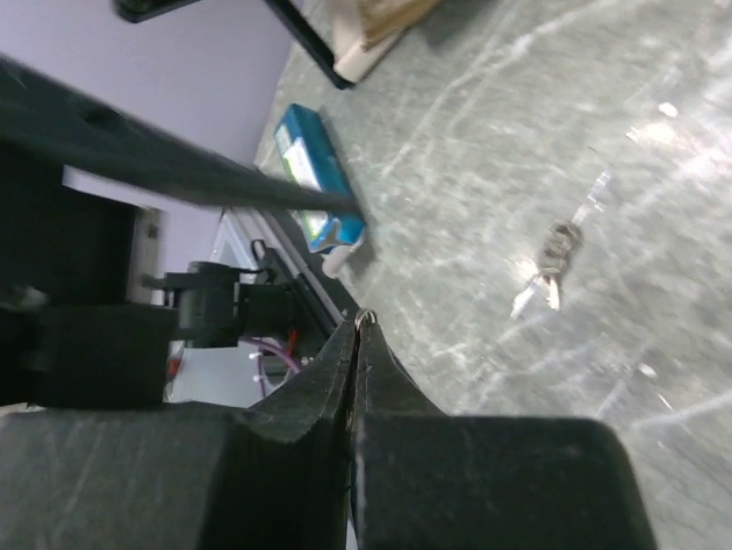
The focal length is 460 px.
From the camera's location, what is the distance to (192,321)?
1.474 ft

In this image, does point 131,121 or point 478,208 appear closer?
point 131,121

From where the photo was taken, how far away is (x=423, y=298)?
38.4 cm

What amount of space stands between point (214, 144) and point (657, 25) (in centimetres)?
59.5

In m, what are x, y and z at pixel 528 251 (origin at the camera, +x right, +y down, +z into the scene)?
(0.110, -0.016, 0.307)

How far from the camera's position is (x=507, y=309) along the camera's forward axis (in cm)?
31.7

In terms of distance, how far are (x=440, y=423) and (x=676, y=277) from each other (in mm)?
255

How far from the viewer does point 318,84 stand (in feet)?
1.828

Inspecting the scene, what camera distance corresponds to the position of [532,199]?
307mm

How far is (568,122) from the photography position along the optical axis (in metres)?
0.290

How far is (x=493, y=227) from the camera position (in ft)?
1.088

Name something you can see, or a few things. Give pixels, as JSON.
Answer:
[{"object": "key", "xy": [365, 315]}]

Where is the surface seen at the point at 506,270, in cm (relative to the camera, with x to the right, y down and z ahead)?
(9.9, -0.3, 32.0)

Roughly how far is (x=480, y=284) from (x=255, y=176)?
230 mm

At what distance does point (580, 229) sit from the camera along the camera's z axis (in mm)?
278

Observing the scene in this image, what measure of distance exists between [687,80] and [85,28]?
24.56 inches

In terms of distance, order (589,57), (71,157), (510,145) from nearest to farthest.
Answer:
(71,157)
(589,57)
(510,145)

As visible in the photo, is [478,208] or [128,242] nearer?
[128,242]
